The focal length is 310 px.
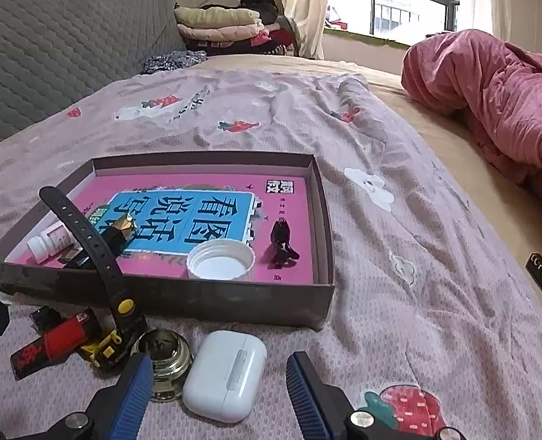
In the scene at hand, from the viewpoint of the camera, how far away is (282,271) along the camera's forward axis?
0.796 feet

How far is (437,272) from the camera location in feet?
0.856

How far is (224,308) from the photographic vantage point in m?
0.202

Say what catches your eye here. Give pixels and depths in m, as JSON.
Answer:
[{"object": "white earbud case", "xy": [225, 376], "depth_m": 0.163}]

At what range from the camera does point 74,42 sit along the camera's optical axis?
84.5 centimetres

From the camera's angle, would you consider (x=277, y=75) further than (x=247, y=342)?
Yes

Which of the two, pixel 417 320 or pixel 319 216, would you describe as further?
pixel 319 216

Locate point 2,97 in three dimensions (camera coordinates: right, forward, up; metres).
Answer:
(-0.710, 0.583, 0.398)

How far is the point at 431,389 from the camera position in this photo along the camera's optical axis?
0.163m

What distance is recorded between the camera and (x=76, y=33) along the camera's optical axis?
0.845 m

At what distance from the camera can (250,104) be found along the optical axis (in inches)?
26.00

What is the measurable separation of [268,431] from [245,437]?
0.014 m

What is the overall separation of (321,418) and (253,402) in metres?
0.100

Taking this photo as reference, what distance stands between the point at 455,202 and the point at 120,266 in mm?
428

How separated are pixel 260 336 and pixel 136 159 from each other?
306 millimetres

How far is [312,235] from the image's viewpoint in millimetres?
283

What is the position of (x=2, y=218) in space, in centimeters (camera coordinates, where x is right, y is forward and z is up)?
(-35.3, 30.4, 2.2)

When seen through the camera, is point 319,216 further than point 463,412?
Yes
